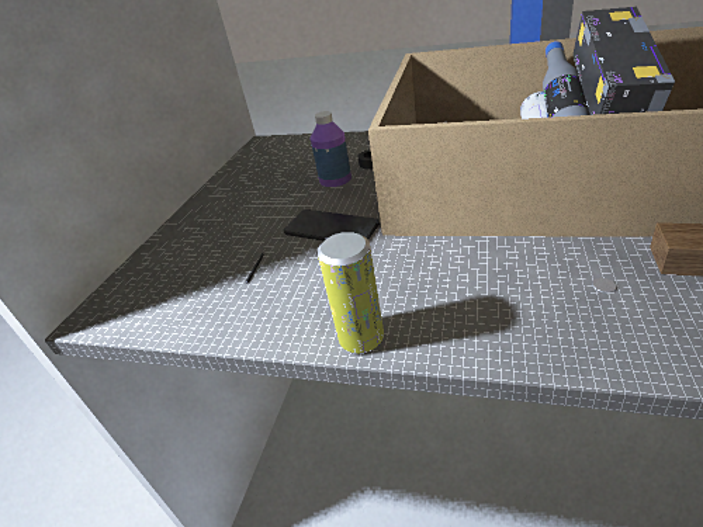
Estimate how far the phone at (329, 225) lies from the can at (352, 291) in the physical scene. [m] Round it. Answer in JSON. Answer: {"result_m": 0.28}
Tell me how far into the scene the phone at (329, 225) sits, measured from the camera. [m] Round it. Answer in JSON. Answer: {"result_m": 0.71}
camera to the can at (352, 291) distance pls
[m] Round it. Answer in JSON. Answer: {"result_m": 0.44}
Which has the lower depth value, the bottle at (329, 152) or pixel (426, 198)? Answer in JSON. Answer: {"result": "pixel (426, 198)"}
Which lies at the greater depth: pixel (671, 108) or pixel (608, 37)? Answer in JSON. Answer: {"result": "pixel (671, 108)"}
